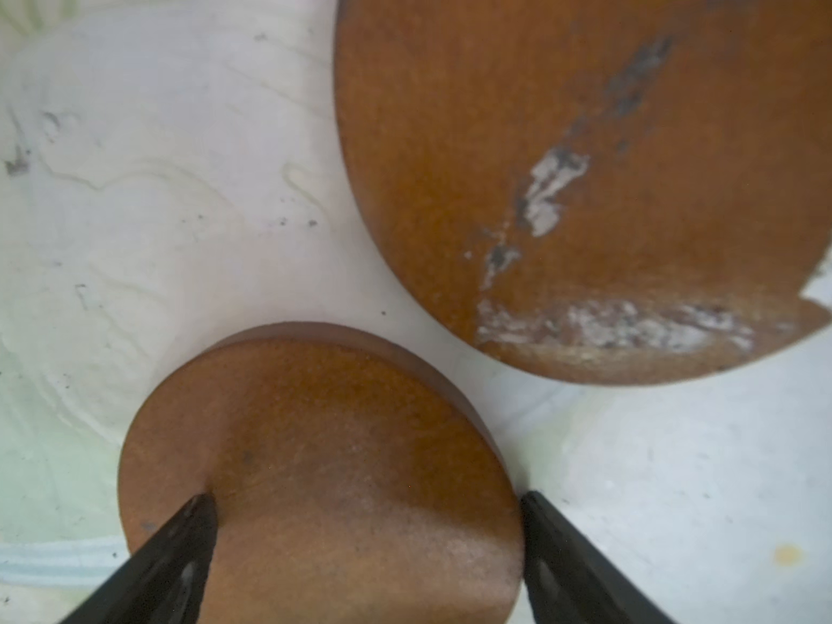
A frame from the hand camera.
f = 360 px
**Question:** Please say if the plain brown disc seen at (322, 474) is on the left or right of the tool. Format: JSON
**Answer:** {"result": "left"}

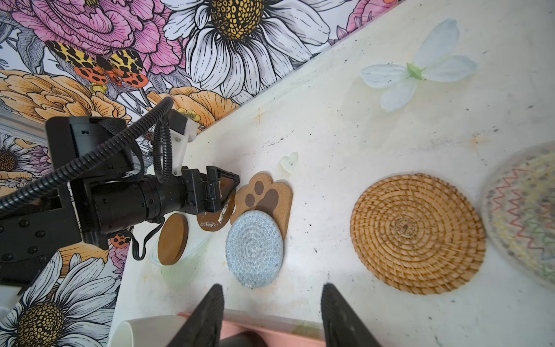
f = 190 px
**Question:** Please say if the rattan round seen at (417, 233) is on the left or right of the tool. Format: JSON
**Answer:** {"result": "right"}

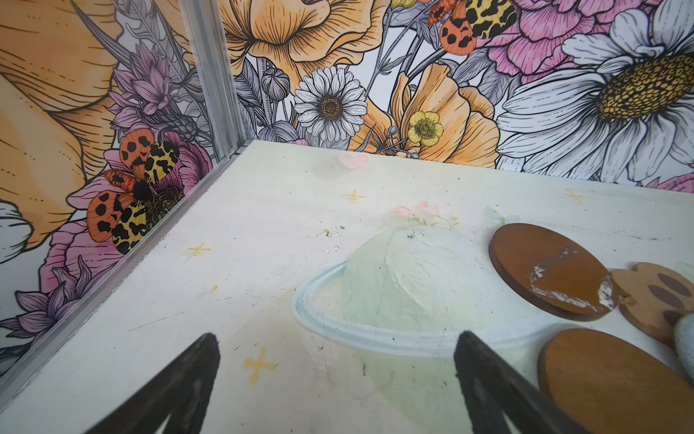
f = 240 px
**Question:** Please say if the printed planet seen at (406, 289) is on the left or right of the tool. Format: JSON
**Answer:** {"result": "right"}

